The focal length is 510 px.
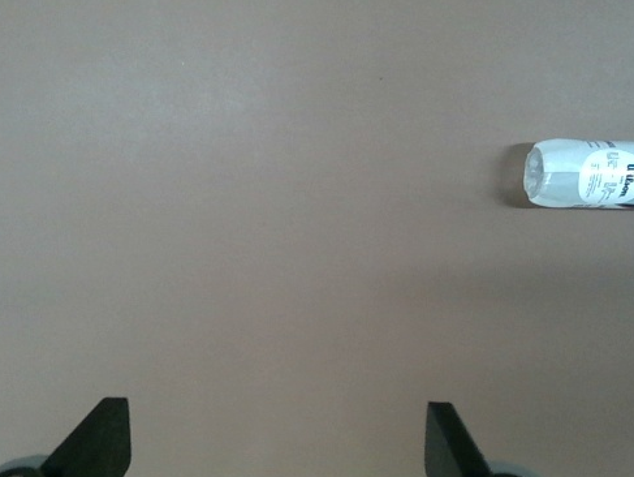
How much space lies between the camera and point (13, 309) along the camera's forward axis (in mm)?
669

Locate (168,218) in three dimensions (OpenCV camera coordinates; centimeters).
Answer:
(-18.8, -2.6, 63.5)

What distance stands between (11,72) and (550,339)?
74.9 centimetres

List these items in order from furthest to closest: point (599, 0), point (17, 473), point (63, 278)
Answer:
point (63, 278), point (599, 0), point (17, 473)

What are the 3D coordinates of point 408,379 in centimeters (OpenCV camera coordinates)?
(11.9, 18.5, 66.0)

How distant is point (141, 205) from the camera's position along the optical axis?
0.633 meters

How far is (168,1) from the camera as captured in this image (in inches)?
23.05

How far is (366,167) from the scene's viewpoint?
0.611 meters

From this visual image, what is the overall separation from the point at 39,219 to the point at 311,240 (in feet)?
1.158

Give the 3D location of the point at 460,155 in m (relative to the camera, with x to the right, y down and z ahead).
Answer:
(0.170, -0.098, 0.603)

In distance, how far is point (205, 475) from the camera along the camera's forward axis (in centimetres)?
70.1

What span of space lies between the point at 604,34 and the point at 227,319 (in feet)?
1.842

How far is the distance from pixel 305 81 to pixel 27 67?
13.40 inches

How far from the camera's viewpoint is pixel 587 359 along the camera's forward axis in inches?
25.30

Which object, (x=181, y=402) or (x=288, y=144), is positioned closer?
(x=288, y=144)

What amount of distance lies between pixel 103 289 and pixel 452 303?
0.452m

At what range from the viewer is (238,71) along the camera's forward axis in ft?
1.957

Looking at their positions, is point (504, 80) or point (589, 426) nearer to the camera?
point (504, 80)

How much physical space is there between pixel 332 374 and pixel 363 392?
0.158 ft

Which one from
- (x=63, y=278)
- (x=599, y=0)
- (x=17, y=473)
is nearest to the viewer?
(x=17, y=473)

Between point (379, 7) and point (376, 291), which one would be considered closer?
point (379, 7)

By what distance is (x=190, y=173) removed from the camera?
62.3 cm

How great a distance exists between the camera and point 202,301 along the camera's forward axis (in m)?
0.653
